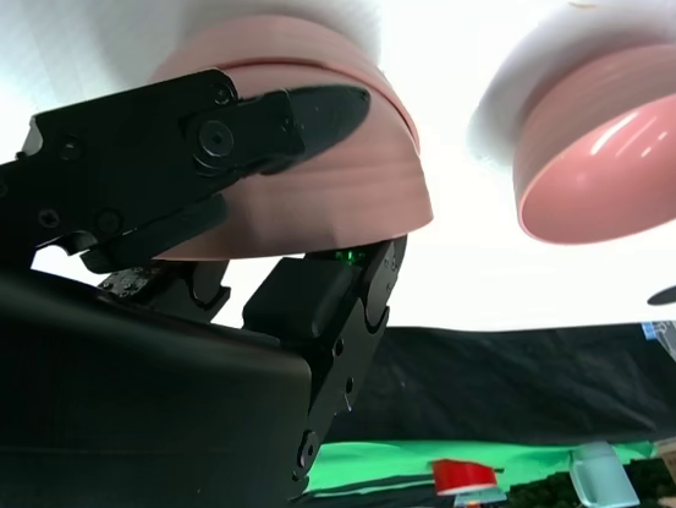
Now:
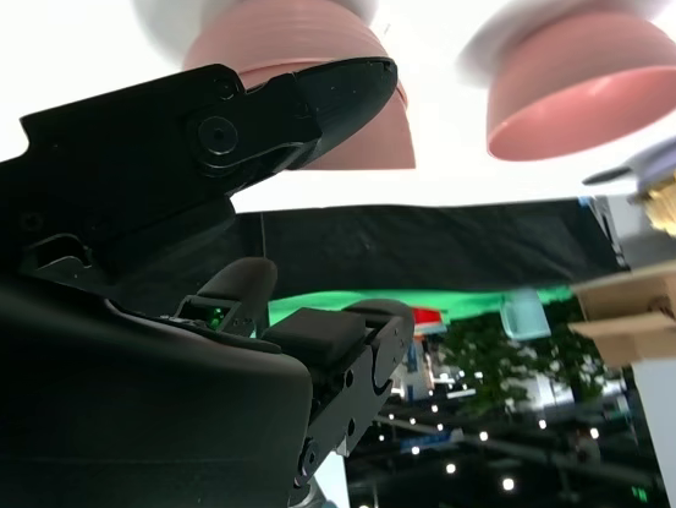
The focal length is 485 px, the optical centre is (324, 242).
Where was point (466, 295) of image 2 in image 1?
[525, 449]
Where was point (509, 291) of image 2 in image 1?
[577, 446]
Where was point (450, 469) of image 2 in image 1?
out of view
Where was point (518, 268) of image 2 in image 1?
[585, 415]
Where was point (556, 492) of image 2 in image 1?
out of view
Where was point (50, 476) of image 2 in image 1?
on the gripper
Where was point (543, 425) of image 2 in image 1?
out of view
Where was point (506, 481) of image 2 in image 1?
out of view
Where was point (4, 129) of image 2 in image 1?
out of view
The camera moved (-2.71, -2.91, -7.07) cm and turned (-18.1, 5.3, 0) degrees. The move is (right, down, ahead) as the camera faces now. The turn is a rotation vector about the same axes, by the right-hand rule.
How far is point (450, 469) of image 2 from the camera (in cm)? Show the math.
Match in image 1: out of view, so can't triangulate
Depth ≈ 540.2 cm
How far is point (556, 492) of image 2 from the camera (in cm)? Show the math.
Match in image 1: out of view, so can't triangulate
Depth ≈ 454.1 cm
